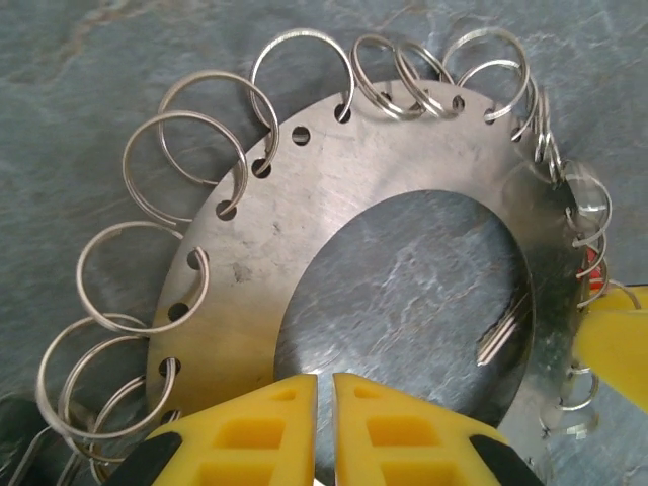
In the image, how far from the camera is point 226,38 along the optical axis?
81 millimetres

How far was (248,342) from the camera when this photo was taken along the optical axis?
0.284 ft

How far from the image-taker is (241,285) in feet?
0.277

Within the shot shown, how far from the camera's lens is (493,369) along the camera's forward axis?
5.42 inches

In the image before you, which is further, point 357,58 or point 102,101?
point 357,58

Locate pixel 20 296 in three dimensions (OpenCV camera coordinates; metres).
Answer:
(-0.054, 0.009, 0.071)

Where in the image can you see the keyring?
(205, 269)

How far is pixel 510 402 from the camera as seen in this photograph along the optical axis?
13.6 centimetres

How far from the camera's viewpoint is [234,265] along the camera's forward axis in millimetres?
83

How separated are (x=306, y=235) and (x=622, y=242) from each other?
0.151 metres

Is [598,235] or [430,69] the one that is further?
[598,235]

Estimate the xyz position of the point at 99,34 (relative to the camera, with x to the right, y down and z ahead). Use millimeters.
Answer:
(-40, -38, 71)

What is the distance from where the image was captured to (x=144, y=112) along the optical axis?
0.250 ft

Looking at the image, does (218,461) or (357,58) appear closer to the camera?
(218,461)

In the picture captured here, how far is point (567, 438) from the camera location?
0.550 ft

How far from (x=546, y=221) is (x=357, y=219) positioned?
0.225 feet

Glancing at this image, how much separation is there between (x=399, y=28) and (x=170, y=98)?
0.060 meters

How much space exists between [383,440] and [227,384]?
0.035 m
